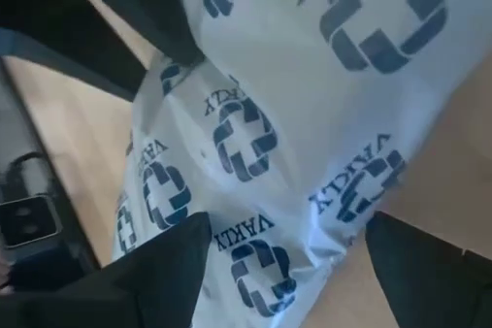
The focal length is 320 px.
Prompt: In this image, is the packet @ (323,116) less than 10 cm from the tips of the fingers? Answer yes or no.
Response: yes

